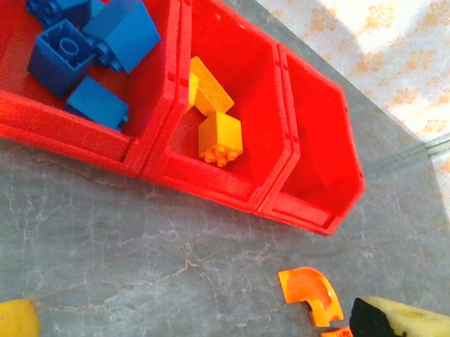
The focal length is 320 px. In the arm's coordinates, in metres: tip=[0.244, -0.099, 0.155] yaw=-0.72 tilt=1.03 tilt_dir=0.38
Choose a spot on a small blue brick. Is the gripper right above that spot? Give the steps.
Small blue brick: pixel (91, 101)
Going straight down, the gripper lands at: (55, 328)
Gap right in the picture ≈ -0.008 m, ignoring height (the point only appears right of the landing spot because of the viewpoint)
Gap up in the picture ≈ 0.152 m
Picture right, in the arm's axes = (cos(yaw), sin(yaw)) = (cos(-0.72), sin(-0.72)) = (0.752, -0.659)
Picture up, in the arm's axes = (-sin(yaw), cos(yaw)) = (0.659, 0.752)
Move = gap right * picture right + gap up * picture up = -0.008 * (0.752, -0.659) + 0.152 * (0.659, 0.752) = (0.094, 0.120) m
Goal = tip + move = (0.244, -0.099) + (0.094, 0.120) = (0.338, 0.021) m
Distance to move = sqrt(0.094^2 + 0.120^2) = 0.152 m
Lined up (within 0.02 m)? 0.152 >= 0.02, so no
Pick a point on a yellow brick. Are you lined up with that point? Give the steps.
Yellow brick: pixel (220, 140)
Going straight down, the gripper lands at: (55, 328)
Gap right in the picture ≈ 0.113 m
Gap up in the picture ≈ 0.163 m
Picture right, in the arm's axes = (cos(yaw), sin(yaw)) = (cos(-0.72), sin(-0.72)) = (0.752, -0.659)
Picture up, in the arm's axes = (-sin(yaw), cos(yaw)) = (0.659, 0.752)
Move = gap right * picture right + gap up * picture up = 0.113 * (0.752, -0.659) + 0.163 * (0.659, 0.752) = (0.192, 0.048) m
Goal = tip + move = (0.244, -0.099) + (0.192, 0.048) = (0.436, -0.051) m
Distance to move = sqrt(0.192^2 + 0.048^2) = 0.198 m
Lined up (within 0.02 m)? 0.198 >= 0.02, so no
